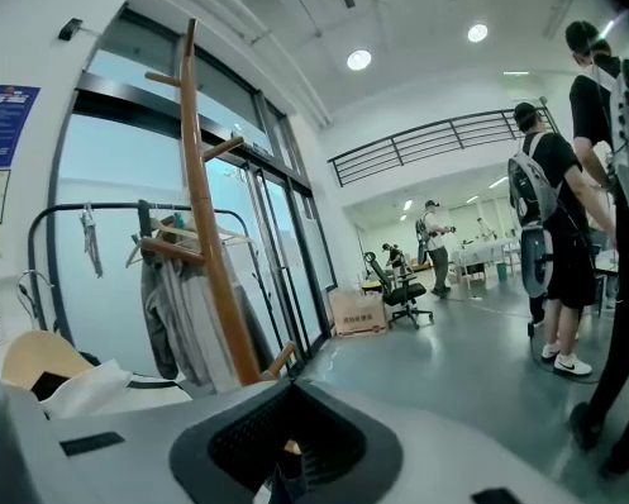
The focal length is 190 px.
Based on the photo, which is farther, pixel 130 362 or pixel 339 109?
pixel 339 109

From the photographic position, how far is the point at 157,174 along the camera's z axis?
1087mm

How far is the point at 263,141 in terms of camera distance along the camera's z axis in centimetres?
277.8

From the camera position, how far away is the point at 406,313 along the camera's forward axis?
2.616m

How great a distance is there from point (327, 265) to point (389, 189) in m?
2.434

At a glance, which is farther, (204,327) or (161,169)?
(161,169)

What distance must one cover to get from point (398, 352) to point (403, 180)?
3.840m

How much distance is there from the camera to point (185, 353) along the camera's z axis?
0.663m

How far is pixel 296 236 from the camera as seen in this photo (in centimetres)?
270.4

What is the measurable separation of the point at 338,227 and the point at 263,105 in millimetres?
2627

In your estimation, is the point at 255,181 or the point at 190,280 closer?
the point at 190,280

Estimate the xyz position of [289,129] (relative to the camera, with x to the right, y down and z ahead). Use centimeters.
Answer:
(-49.9, -269.3, 392.1)

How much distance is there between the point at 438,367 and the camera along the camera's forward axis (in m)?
1.372

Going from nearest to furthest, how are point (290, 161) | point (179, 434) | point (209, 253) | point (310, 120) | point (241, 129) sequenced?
point (179, 434), point (209, 253), point (241, 129), point (290, 161), point (310, 120)

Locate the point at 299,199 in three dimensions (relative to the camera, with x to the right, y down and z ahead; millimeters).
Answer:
(-251, -908, 3289)

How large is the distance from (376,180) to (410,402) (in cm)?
442.8

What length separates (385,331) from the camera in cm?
243.1

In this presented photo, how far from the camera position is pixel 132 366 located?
0.571 m

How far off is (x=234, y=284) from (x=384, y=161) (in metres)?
4.803

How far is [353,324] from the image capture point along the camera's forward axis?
2.560 m

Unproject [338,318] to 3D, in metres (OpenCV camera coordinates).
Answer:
(0.358, 0.946, 2.639)

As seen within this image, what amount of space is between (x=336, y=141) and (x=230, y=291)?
17.548 feet

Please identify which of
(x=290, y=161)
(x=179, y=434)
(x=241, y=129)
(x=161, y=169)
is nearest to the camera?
(x=179, y=434)
